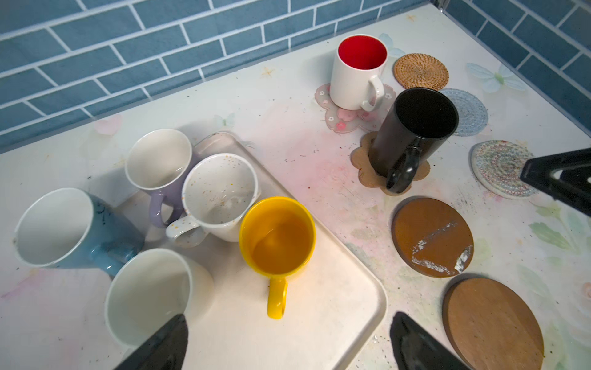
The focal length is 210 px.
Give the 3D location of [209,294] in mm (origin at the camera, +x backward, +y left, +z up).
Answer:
(-261, 99, -114)

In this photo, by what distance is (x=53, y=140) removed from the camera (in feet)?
1.289

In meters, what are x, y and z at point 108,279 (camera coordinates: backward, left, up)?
(-0.302, 0.263, -0.111)

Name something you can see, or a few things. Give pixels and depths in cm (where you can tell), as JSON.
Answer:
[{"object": "lavender mug", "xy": [158, 159], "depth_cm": 32.0}, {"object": "yellow mug", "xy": [277, 235]}]

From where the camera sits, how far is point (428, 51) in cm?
45.8

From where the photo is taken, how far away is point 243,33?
431 millimetres

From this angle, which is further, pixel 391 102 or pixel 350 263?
pixel 391 102

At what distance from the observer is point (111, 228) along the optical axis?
24.6 cm

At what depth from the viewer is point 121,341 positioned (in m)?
0.183

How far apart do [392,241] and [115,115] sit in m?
0.551

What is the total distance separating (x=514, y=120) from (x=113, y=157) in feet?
2.430

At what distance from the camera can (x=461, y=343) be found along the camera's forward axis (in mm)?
253

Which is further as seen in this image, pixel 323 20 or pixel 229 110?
pixel 323 20

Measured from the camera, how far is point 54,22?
298mm

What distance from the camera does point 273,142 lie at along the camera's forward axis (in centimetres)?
37.6

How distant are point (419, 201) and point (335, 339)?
223mm

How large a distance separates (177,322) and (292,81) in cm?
44.4

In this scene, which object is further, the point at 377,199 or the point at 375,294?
the point at 377,199
